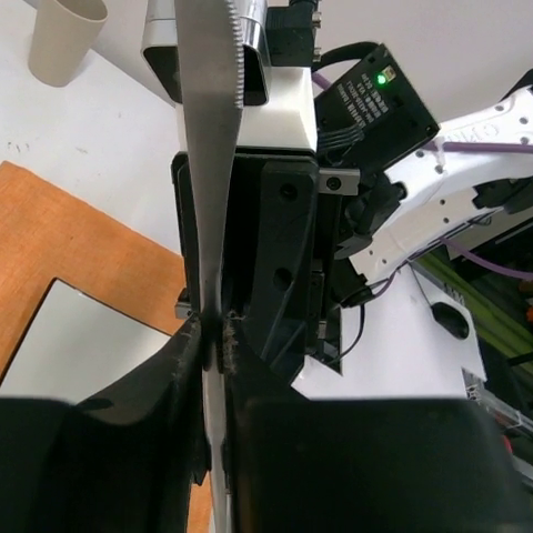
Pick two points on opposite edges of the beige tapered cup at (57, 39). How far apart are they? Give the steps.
Physical size ~ 7.4 cm
Edges: (34, 35), (90, 45)
Size in pixels = sqrt((90 - 34)**2 + (45 - 35)**2) = 57 px
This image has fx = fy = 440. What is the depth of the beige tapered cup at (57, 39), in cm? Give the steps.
Depth = focal length * physical size / size in pixels = 440 * 7.4 / 57 = 57.1 cm
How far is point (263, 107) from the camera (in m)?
0.174
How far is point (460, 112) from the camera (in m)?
0.765
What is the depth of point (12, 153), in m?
0.542
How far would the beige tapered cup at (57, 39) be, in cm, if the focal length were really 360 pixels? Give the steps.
Depth = focal length * physical size / size in pixels = 360 * 7.4 / 57 = 46.7 cm
